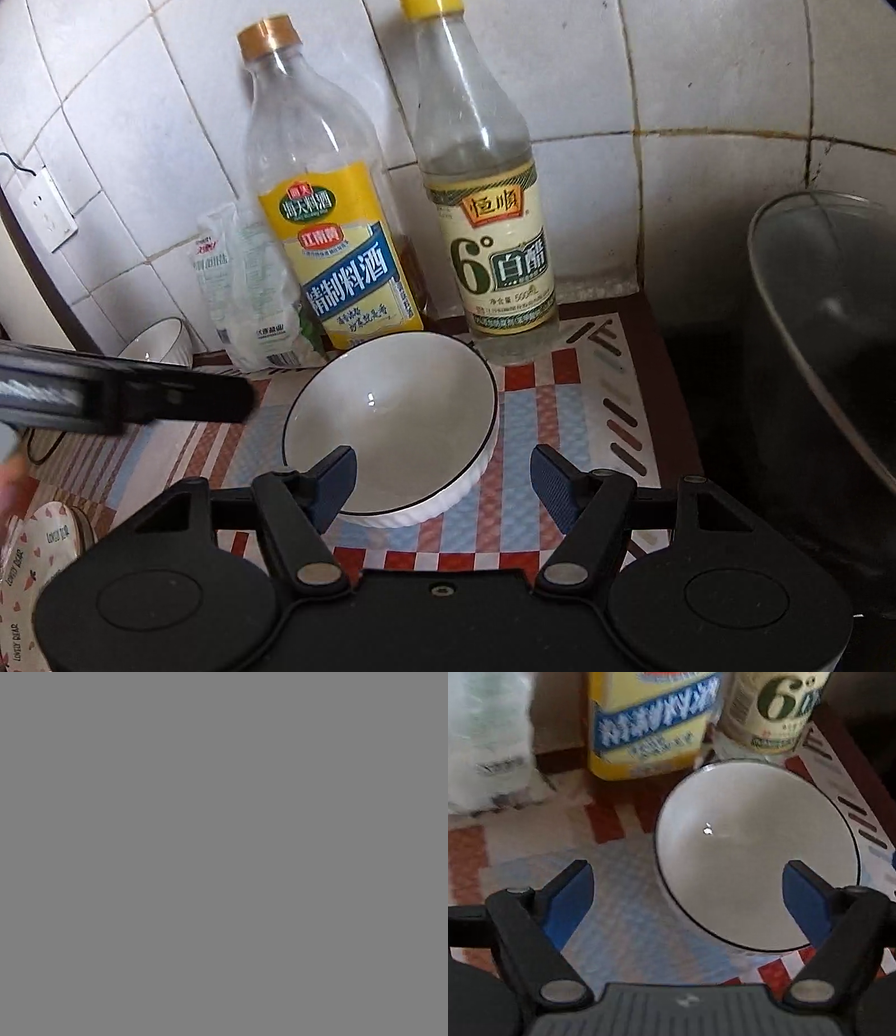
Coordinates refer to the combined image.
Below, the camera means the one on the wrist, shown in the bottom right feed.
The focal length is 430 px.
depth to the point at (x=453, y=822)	266 millimeters
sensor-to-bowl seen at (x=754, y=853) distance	266 millimeters
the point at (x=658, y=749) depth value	250 millimeters
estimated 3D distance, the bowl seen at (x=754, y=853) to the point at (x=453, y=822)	203 millimeters
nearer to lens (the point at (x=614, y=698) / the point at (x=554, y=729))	the point at (x=614, y=698)
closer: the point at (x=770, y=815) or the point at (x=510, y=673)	the point at (x=510, y=673)
